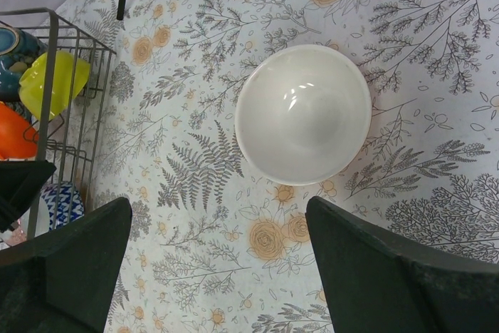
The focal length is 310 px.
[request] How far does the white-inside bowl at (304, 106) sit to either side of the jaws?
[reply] Right 8.3 centimeters
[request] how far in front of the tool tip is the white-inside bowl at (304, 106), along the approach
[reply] 15.7 centimeters
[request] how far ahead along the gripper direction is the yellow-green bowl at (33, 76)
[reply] 28.5 centimeters
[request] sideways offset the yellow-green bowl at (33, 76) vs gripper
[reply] Left 25.9 centimeters
